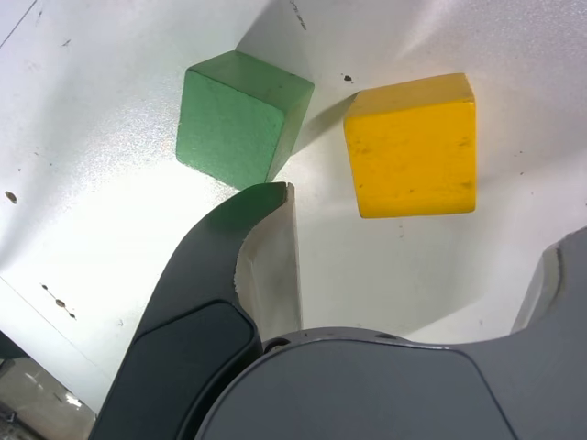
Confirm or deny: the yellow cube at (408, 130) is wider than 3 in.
no
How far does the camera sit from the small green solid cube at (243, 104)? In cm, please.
12.5 cm
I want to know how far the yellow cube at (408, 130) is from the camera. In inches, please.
4.4 in
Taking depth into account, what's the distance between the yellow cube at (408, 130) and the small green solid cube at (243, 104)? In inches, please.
2.2 in
